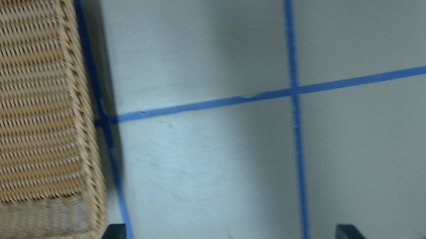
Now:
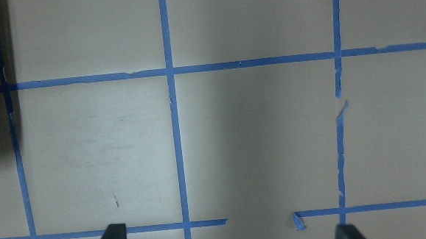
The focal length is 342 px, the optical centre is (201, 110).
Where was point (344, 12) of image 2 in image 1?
out of view
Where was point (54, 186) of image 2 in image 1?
[162, 222]
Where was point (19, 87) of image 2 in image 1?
[119, 119]
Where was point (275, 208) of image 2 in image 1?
[405, 233]
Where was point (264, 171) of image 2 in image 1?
[395, 195]
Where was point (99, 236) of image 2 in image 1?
out of view
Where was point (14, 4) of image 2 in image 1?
[111, 26]
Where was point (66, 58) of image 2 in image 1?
[173, 84]
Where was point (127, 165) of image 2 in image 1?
[242, 197]
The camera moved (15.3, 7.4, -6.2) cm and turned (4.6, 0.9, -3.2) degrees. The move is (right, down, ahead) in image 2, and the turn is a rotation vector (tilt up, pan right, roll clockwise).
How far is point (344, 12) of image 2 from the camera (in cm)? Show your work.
Same point in image 1: out of view, so can't triangulate
Depth by eye: about 47.9 cm
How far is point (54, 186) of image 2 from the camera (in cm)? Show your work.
Same point in image 1: (162, 222)
Lens distortion: small
With the camera's turn undone = (162, 222) rotated by (-4.6, -0.9, 3.2) degrees = (148, 251)
Parallax in x = 148 - 54 = 94 px
Pixels from centre = 148 - 201 = -53 px
Depth = (focal length * move right - pixels from centre * move ahead) / parallax = (342 * 15.3 - (-53) * (-6.2)) / 94 = (5232.6 - 328.6) / 94 = 4904 / 94 = 52.2 cm
